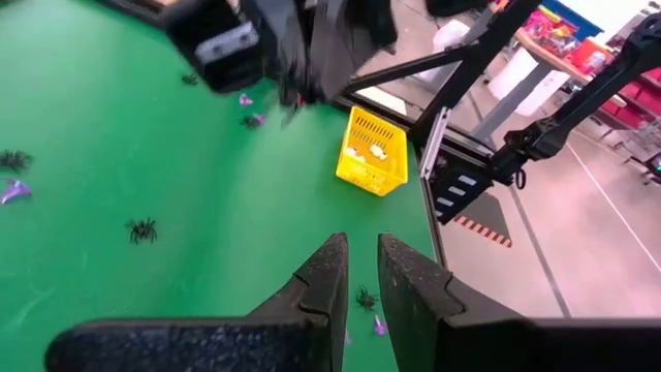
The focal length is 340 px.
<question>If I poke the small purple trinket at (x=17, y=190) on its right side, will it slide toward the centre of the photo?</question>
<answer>no</answer>
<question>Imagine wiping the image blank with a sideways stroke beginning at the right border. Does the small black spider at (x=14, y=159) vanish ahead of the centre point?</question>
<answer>no</answer>
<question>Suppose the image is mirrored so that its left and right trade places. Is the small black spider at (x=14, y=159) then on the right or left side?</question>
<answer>right</answer>
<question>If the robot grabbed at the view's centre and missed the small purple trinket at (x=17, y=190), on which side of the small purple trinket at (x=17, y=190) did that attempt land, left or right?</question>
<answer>right</answer>
